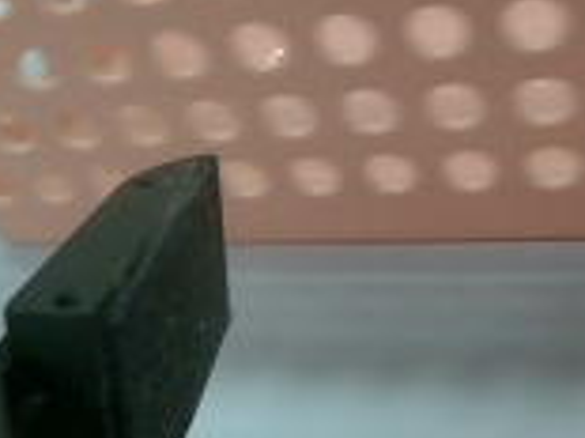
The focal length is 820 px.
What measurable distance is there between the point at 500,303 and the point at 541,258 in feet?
0.044

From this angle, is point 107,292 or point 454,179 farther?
point 454,179

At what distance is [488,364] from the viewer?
14.6cm

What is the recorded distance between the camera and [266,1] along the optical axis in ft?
0.423

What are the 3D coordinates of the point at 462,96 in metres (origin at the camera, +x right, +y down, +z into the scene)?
(0.029, -0.020, 0.134)

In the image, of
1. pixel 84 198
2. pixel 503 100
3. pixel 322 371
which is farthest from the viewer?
pixel 84 198

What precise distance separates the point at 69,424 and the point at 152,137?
93 mm

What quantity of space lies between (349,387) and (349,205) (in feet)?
0.115

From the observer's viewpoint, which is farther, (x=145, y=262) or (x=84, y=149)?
(x=84, y=149)

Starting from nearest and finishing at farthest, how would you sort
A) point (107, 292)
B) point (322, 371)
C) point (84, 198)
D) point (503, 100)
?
point (107, 292) < point (503, 100) < point (322, 371) < point (84, 198)

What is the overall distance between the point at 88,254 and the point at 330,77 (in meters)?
0.067

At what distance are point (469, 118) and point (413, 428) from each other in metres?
0.054

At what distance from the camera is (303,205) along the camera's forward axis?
167 mm

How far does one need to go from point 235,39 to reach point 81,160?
0.167 feet

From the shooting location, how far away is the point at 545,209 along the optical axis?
15.0cm

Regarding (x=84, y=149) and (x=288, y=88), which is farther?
(x=84, y=149)

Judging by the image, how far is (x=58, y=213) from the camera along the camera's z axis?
0.617 ft

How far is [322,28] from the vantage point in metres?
0.130

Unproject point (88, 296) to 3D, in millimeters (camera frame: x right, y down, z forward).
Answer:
(-17, 7, 75)

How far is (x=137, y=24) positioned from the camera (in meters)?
0.140

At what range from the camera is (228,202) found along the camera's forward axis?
6.75 inches

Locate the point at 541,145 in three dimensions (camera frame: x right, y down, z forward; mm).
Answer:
(43, -13, 138)

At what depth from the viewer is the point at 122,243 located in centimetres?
8.4
